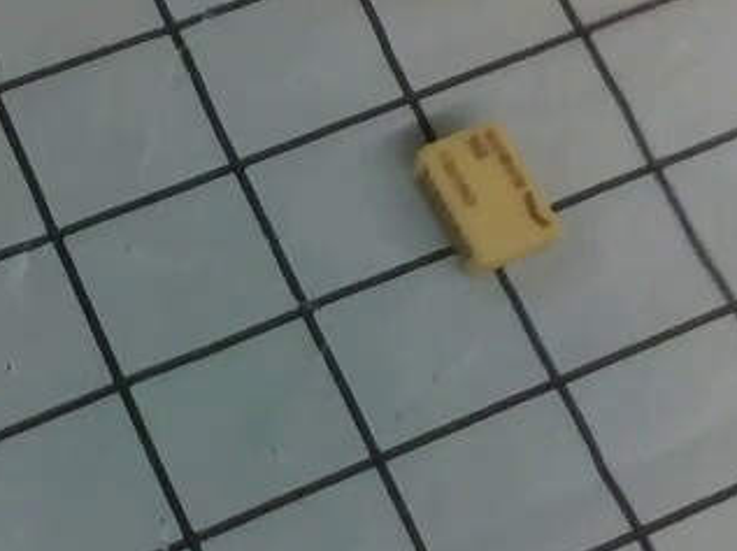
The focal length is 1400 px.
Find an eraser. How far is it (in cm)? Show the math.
Pixel: (487, 196)
Edges: (449, 132), (520, 258)
Apparent size = √((520 − 449)² + (258 − 132)²) = 145 px
True size ≈ 3.7 cm
Depth = focal length × true size / apparent size = 1400 × 3.7 / 145 = 35.7 cm
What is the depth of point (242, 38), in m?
0.369
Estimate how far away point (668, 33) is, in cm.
37.4
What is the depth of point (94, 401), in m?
0.344
